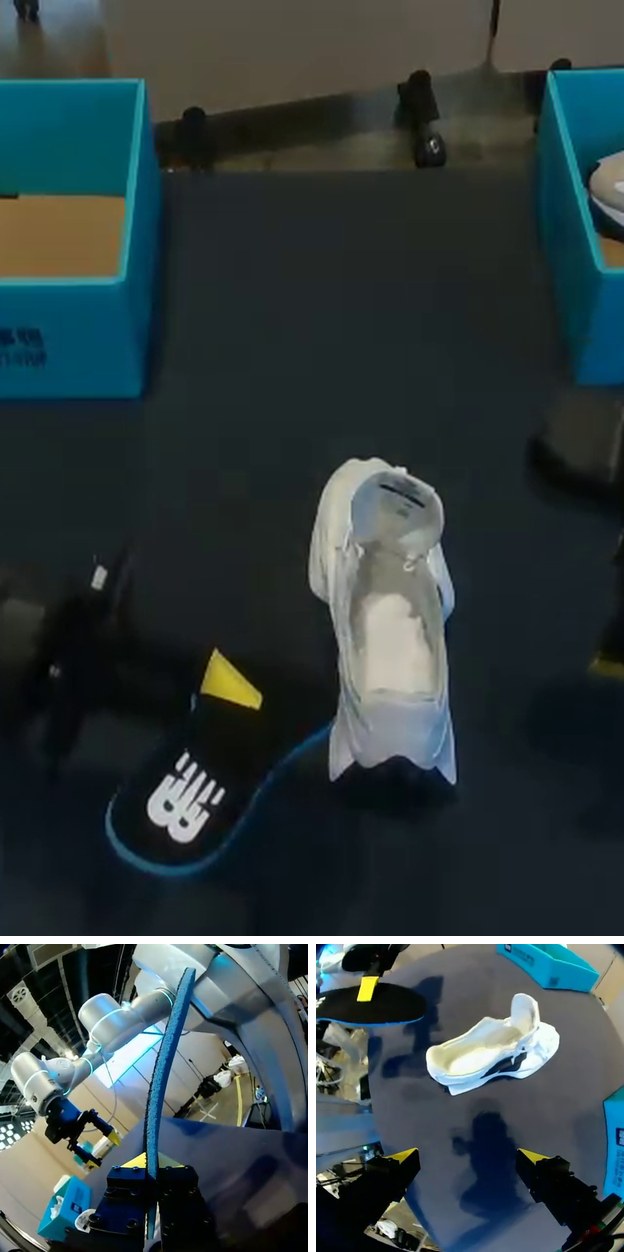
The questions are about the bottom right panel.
The estimated depth of the spot at pixel (x=470, y=1026) from the camera is 31.0 cm.
The image puts the spot at pixel (x=474, y=1045) at a depth of 25.0 cm.
Between the spot at pixel (x=492, y=1094) and the spot at pixel (x=429, y=988), the one lying at greater depth is the spot at pixel (x=429, y=988).
The range from the camera to the spot at pixel (x=419, y=1145) is 29.7 cm.
The spot at pixel (x=378, y=1065) appears at a camera distance of 33.6 cm.
The real-world distance between the spot at pixel (x=419, y=1145) and the spot at pixel (x=492, y=1094) is approximately 20.9 cm.
From the viewpoint of this photo, the spot at pixel (x=387, y=1091) is 32.2 cm away.
The real-world distance between the spot at pixel (x=470, y=1026) and the spot at pixel (x=429, y=988) is approximately 25.7 cm.
